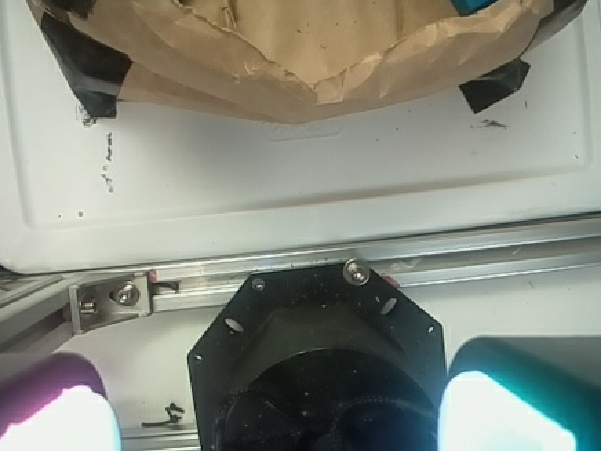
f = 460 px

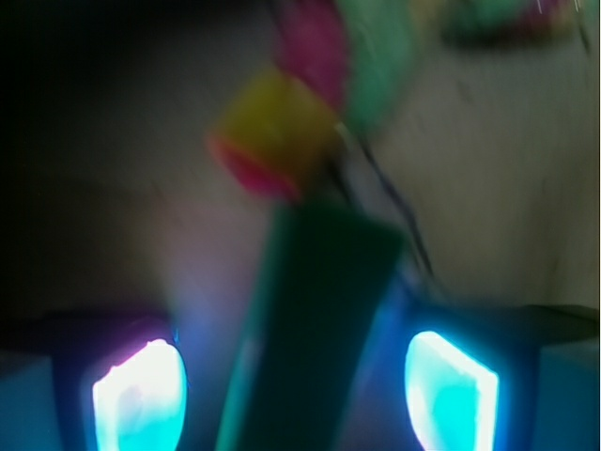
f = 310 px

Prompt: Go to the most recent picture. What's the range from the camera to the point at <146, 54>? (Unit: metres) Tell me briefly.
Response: About 0.088 m from the camera.

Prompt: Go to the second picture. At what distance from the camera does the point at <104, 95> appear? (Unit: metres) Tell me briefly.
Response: Roughly 0.089 m.

